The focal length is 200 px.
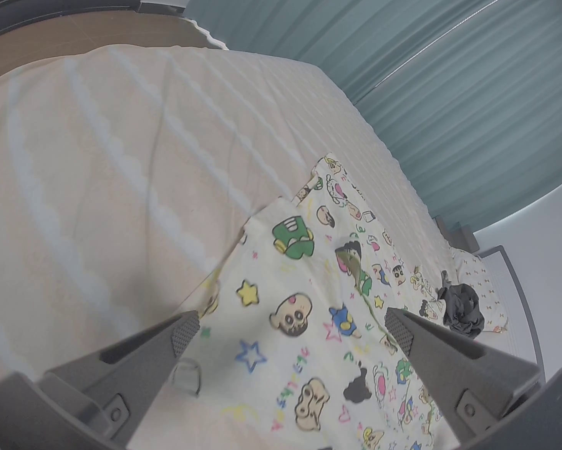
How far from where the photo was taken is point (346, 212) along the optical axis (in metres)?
0.334

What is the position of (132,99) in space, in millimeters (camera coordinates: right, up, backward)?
(-160, 130, -159)

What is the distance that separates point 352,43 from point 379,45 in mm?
180

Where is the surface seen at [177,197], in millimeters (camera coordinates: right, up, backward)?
(-89, 22, -158)

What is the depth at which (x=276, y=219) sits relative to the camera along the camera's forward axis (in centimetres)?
22.1

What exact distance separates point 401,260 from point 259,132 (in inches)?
16.30

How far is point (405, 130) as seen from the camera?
1.195 metres

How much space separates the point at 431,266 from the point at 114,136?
923 mm

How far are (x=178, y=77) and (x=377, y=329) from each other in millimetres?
460

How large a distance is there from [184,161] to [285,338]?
18.9 centimetres

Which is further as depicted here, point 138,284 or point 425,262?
point 425,262

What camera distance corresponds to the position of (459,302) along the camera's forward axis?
22.31 inches

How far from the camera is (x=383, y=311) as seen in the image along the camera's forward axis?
28.3 cm

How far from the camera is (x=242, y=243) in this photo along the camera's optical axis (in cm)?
18.1

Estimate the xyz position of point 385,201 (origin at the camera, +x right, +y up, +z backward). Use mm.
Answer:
(318, 70, -554)

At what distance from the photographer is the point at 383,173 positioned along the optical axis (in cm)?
70.1

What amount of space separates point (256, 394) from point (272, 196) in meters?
0.200

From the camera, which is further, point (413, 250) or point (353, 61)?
point (353, 61)

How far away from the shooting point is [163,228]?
0.461 feet

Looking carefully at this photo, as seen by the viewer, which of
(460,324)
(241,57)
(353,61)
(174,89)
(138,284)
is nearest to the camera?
(138,284)

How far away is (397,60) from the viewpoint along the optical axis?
921 mm

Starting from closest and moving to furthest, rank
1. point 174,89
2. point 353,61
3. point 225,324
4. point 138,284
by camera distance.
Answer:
1. point 138,284
2. point 225,324
3. point 174,89
4. point 353,61
